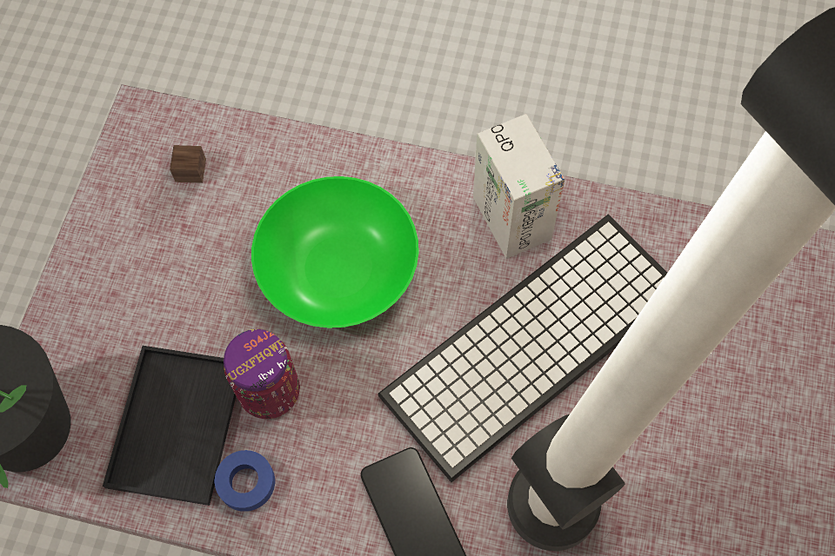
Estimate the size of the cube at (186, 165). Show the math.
Real size: about 4.4 cm
Opposite edges: (186, 181), (188, 146)
Apparent size = sqrt((188 - 186)^2 + (181 - 146)^2) = 35 px
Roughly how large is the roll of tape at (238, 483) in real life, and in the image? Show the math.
Real size: about 6.2 cm
Opposite edges: (218, 494), (271, 467)
Apparent size = sqrt((271 - 218)^2 + (494 - 467)^2) = 59 px
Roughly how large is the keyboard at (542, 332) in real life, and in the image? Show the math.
Real size: about 35.6 cm
Opposite edges: (414, 438), (644, 249)
Apparent size = sqrt((644 - 414)^2 + (438 - 249)^2) = 298 px
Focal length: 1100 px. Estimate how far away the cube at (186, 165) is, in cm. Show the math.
Distance = focal length * real size / apparent size = 1100 * 4.4 / 35 = 138.3 cm
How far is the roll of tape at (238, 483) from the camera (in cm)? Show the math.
Distance = focal length * real size / apparent size = 1100 * 6.2 / 59 = 115.6 cm
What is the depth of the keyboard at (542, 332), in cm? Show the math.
Distance = focal length * real size / apparent size = 1100 * 35.6 / 298 = 131.4 cm
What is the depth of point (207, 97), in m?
2.152
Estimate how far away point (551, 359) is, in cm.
126.0
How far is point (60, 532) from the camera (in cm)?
181.4
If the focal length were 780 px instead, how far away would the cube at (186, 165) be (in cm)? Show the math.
Distance = focal length * real size / apparent size = 780 * 4.4 / 35 = 98.1 cm
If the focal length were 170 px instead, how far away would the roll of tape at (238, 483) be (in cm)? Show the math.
Distance = focal length * real size / apparent size = 170 * 6.2 / 59 = 17.9 cm
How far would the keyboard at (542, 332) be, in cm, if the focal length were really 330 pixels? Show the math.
Distance = focal length * real size / apparent size = 330 * 35.6 / 298 = 39.4 cm
